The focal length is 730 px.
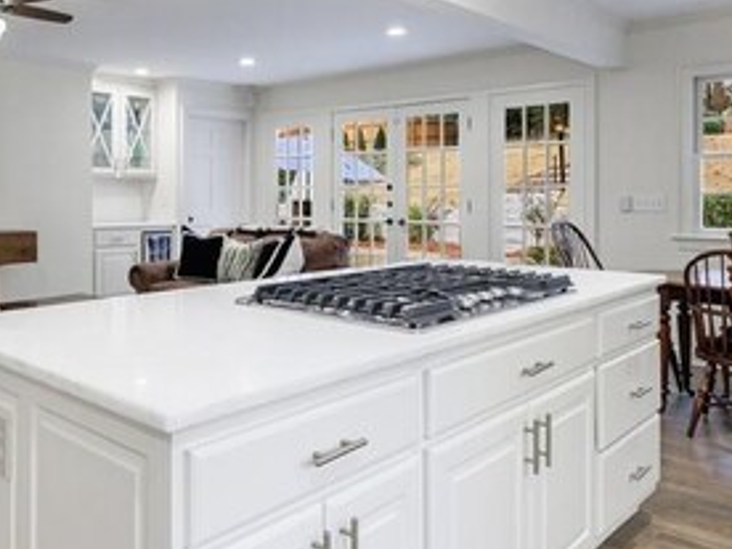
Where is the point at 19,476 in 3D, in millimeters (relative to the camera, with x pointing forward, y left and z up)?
(1322, 656, -376)

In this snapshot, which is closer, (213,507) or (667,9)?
(213,507)

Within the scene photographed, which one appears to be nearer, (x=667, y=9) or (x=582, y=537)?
(x=582, y=537)

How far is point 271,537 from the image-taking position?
125 centimetres

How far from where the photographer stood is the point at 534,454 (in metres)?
2.04

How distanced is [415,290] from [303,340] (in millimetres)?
532

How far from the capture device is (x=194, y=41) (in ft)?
17.5

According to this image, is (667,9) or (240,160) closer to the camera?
(667,9)

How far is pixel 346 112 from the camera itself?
709cm

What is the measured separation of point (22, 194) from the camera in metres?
5.75

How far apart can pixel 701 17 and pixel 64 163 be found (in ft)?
16.4

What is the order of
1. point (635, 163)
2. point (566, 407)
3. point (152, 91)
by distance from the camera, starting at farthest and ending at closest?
1. point (152, 91)
2. point (635, 163)
3. point (566, 407)

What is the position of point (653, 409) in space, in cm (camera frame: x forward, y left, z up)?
(289, -100, -47)

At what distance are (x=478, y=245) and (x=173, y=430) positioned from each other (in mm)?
5484

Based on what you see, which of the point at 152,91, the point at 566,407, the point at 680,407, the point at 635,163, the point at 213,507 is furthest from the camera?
the point at 152,91

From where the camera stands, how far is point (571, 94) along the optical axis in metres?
5.76

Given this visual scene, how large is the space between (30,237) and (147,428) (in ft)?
15.9

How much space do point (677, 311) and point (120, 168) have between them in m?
5.12

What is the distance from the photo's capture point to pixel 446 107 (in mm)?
6440

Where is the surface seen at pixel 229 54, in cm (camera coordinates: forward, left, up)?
(586, 117, 186)

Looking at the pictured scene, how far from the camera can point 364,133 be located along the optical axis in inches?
277

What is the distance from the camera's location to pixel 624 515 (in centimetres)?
267

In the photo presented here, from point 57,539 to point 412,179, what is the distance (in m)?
5.73
